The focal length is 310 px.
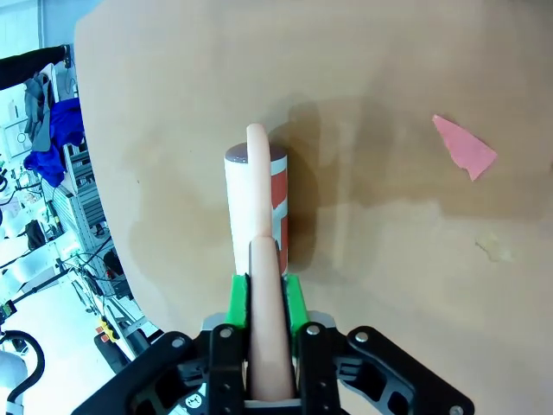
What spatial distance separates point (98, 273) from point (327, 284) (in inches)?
58.36

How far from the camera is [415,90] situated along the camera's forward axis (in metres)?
0.14

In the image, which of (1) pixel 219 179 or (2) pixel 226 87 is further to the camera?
(1) pixel 219 179

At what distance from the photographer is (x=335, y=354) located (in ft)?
0.33

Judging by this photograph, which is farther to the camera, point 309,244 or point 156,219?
point 156,219

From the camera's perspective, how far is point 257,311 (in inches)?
4.82

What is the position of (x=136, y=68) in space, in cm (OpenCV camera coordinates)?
(-15.2, -15.5, 28.9)

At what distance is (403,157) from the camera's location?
15.8 centimetres

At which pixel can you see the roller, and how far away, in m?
(255, 203), 0.167 m

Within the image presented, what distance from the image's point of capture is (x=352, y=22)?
0.470 ft

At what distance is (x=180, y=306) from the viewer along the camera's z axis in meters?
0.45

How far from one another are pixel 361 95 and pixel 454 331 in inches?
6.22

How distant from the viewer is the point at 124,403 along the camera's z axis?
0.238 ft

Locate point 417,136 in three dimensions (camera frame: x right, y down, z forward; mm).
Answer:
(73, -40, 148)

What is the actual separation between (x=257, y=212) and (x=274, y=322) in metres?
0.07

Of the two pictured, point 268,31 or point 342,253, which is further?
point 342,253

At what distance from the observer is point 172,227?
14.09 inches

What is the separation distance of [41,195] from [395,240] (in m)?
2.41
